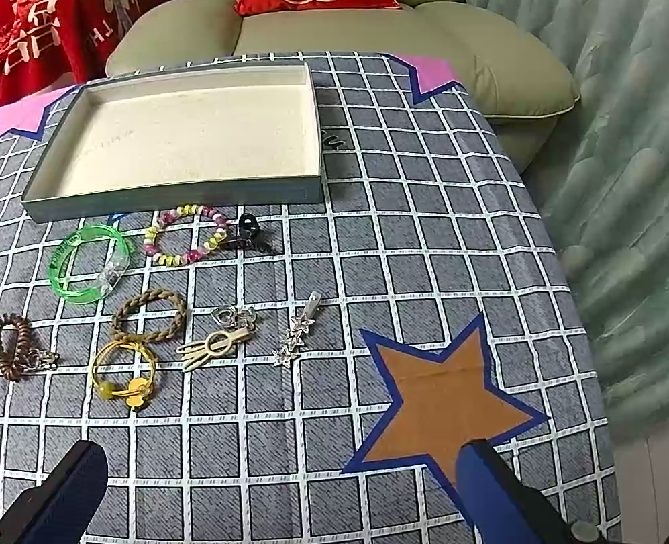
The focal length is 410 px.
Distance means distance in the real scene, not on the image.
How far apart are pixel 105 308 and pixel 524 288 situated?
392 millimetres

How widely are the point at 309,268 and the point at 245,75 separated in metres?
0.296

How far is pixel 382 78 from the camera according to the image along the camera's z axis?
54.6 centimetres

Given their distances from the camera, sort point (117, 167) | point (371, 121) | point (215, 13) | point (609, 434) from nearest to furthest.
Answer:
point (609, 434)
point (117, 167)
point (371, 121)
point (215, 13)

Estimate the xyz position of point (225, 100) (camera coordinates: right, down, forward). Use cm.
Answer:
(-13.0, -22.2, 48.4)

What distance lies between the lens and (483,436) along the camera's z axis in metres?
0.297

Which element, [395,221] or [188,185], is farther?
[395,221]

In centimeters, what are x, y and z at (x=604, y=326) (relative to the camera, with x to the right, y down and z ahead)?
(65.0, 10.3, 83.1)

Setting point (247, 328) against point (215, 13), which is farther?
point (215, 13)

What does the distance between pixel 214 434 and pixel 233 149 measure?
0.981 feet

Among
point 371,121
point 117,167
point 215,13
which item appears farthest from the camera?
point 215,13

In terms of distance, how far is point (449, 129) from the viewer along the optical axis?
1.618 ft

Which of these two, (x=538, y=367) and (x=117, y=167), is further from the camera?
(x=117, y=167)

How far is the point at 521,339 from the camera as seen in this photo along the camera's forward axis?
0.348 metres

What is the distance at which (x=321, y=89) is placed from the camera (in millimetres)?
516

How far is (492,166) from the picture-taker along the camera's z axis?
1.529 ft

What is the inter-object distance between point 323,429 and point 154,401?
5.18 inches

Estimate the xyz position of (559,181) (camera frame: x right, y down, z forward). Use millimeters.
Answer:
(555, -235, 897)

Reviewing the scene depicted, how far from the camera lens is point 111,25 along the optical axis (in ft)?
2.520

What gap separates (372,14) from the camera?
35.03 inches

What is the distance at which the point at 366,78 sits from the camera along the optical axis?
0.542 m

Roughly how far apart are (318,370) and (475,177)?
28.9cm

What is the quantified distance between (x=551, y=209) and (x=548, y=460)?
0.809m
